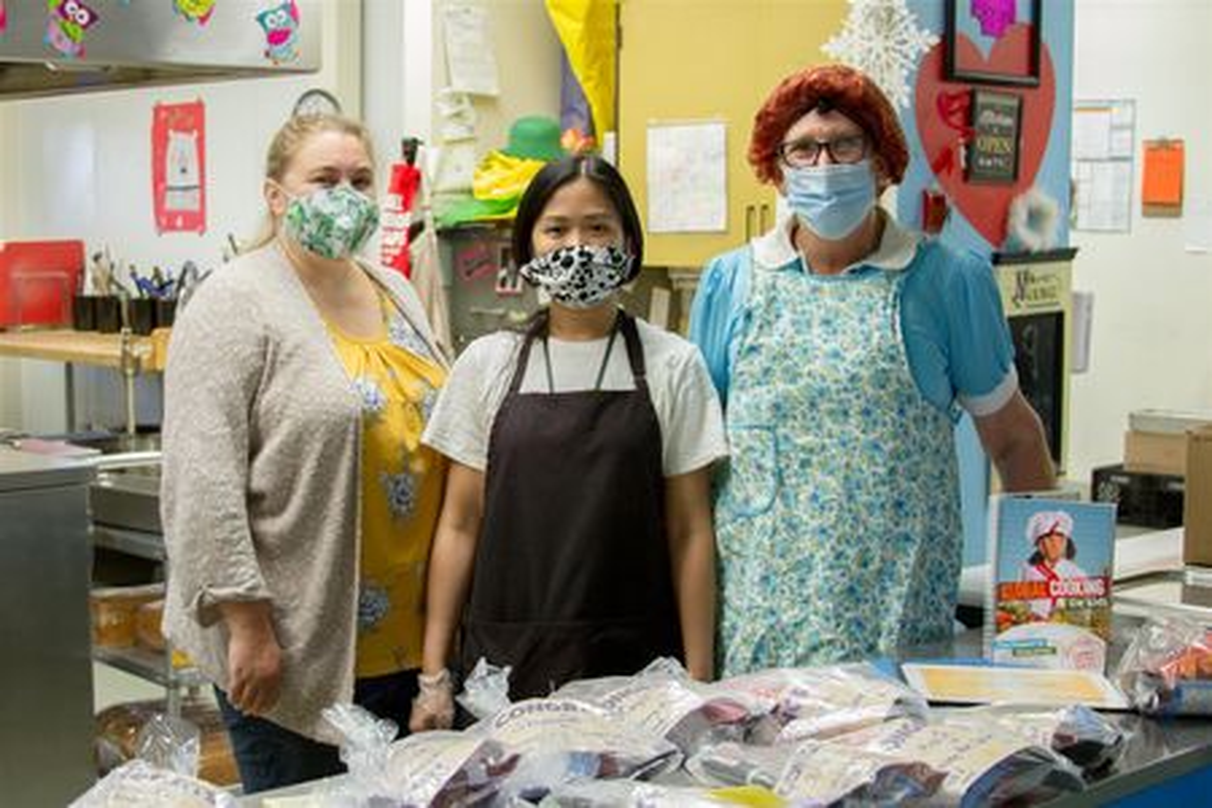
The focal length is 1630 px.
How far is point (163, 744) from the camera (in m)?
1.54
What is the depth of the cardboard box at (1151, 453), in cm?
459.0
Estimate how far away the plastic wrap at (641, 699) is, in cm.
163.3
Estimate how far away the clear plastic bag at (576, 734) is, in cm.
149.9
